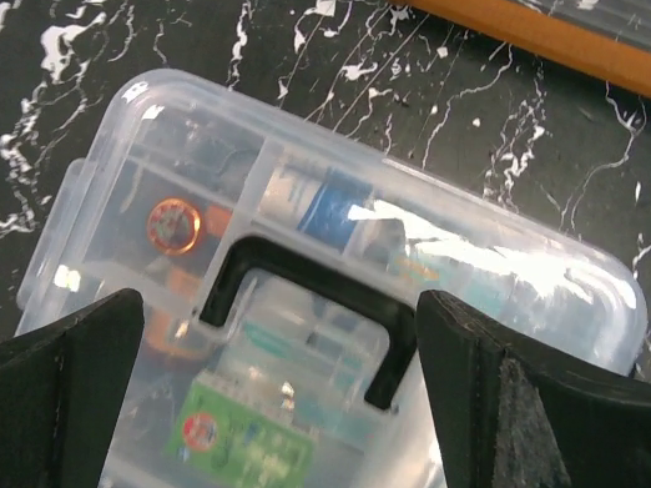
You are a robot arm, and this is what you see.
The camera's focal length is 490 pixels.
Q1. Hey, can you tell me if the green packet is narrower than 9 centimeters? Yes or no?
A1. Yes.

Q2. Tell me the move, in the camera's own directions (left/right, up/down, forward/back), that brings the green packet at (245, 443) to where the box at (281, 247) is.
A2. 1.5 centimeters to the right, 7.7 centimeters up, 1.0 centimeters back.

